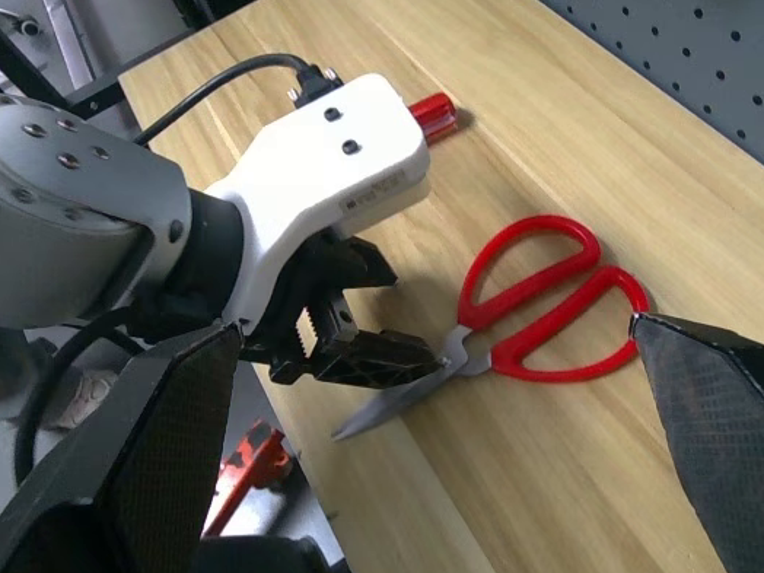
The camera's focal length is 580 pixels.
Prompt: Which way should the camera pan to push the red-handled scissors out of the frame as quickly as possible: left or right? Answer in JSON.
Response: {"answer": "left"}

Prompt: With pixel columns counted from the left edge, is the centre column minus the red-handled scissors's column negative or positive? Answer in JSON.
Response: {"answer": "negative"}

